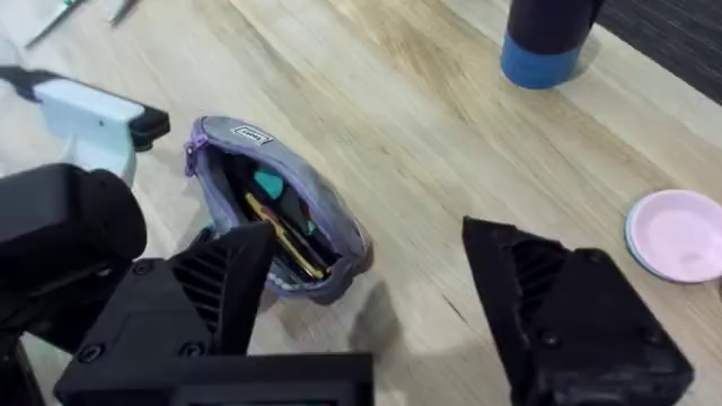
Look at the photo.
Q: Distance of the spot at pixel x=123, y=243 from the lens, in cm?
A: 23.2 cm
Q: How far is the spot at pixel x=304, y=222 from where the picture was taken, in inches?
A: 15.5 in
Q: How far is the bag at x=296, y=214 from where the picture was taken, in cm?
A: 39.7 cm
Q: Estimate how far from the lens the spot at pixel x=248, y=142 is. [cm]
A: 38.2 cm
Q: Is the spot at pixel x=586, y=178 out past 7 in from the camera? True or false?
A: true
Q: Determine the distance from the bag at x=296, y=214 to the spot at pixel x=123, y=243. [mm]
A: 179 mm
